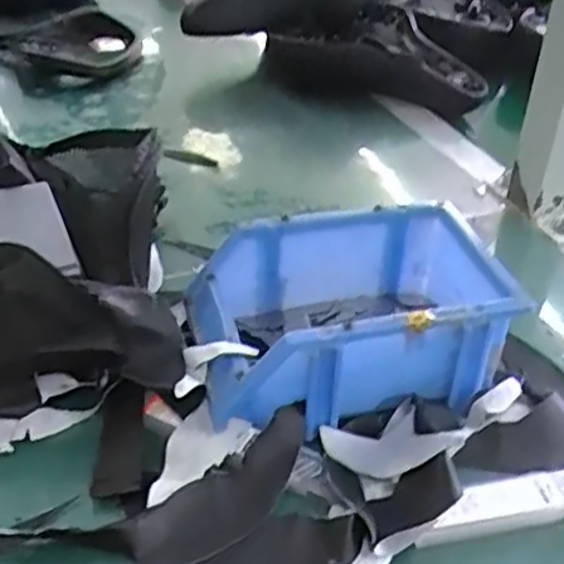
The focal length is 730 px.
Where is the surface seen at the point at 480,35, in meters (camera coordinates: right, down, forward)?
(0.265, -0.329, 0.978)

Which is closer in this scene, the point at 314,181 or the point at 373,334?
the point at 373,334

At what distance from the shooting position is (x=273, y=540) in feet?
1.182

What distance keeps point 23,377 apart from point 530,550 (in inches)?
11.41

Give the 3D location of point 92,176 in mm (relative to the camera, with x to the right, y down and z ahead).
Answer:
(-166, -92, 646)

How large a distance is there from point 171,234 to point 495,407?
310mm

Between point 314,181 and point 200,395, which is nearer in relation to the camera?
point 200,395

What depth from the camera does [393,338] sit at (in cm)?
39.3

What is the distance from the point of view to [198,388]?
0.403 m

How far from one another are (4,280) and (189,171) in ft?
0.992

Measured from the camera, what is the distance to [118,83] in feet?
3.084

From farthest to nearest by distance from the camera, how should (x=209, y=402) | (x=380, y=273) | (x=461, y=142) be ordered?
(x=461, y=142) > (x=380, y=273) > (x=209, y=402)

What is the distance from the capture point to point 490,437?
414 mm

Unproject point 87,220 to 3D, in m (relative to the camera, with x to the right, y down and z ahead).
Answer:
(-0.186, -0.058, 0.703)

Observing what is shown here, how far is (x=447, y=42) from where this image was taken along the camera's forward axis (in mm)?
975

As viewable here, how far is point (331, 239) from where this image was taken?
0.486 metres

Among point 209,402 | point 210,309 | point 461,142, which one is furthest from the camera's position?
point 461,142

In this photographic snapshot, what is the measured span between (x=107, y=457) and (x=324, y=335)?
0.456 feet

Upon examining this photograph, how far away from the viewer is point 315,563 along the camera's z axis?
35.0 cm

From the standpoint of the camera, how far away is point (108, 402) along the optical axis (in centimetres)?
42.8

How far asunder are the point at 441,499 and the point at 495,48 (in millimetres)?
781

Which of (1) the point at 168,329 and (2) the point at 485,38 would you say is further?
(2) the point at 485,38

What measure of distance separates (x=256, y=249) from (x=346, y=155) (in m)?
0.556
